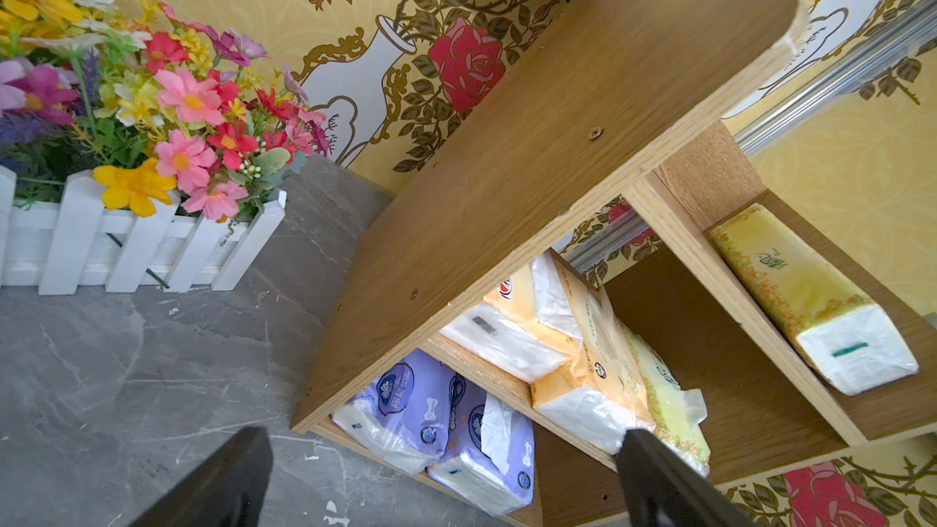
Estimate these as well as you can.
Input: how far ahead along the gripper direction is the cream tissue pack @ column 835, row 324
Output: 137 millimeters.
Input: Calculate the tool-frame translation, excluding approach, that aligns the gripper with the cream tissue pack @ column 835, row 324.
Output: 269 millimeters to the right, 73 millimeters down.
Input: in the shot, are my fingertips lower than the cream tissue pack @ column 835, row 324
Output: Yes.
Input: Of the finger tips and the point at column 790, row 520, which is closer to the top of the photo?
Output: The finger tips.
